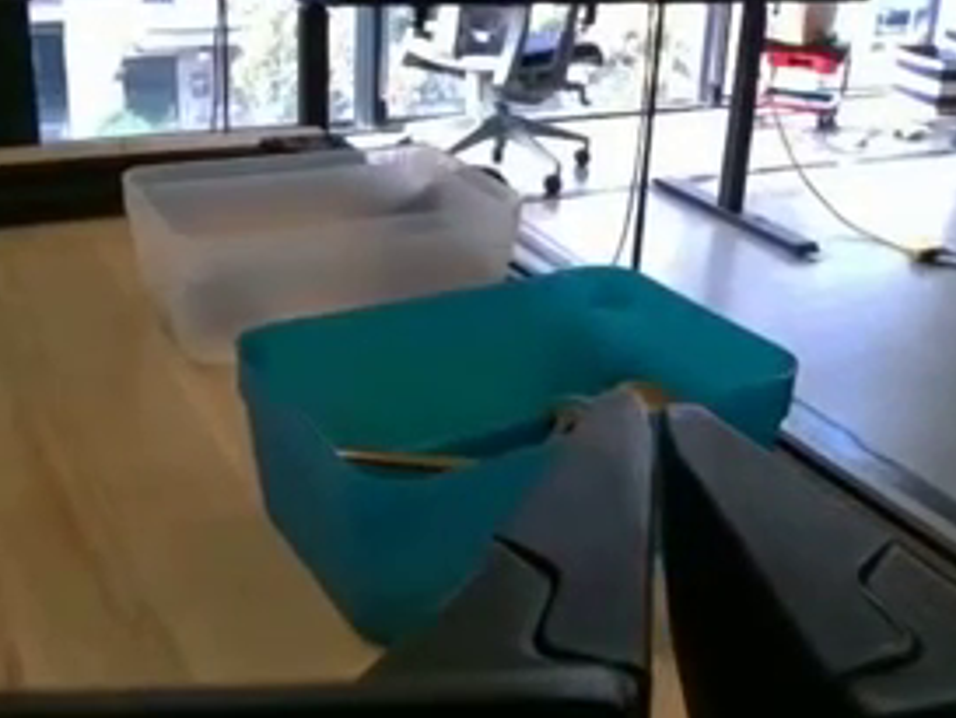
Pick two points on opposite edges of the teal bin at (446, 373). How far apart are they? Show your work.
Physical span: about 19.3 cm
Edges: (270, 514), (683, 299)
Span in the image = sqrt((683 - 270)^2 + (514 - 299)^2) = 466 px
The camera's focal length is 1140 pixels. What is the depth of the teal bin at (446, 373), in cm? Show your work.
Distance = focal length * physical span / span in the image = 1140 * 19.3 / 466 = 47.2 cm
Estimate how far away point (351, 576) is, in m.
0.360
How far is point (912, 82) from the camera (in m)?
5.001
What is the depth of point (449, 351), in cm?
47.7
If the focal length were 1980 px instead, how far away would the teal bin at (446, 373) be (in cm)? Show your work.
Distance = focal length * physical span / span in the image = 1980 * 19.3 / 466 = 82.0 cm
